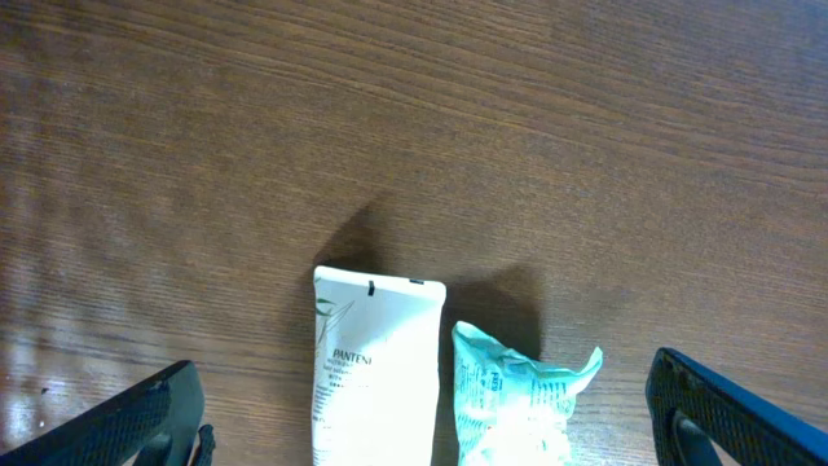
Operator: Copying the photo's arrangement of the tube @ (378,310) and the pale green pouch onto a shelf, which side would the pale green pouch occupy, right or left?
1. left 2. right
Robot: 2.
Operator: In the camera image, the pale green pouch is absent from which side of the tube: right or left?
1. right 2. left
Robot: 2.
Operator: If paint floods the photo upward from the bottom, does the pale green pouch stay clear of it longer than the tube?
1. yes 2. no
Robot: 2.
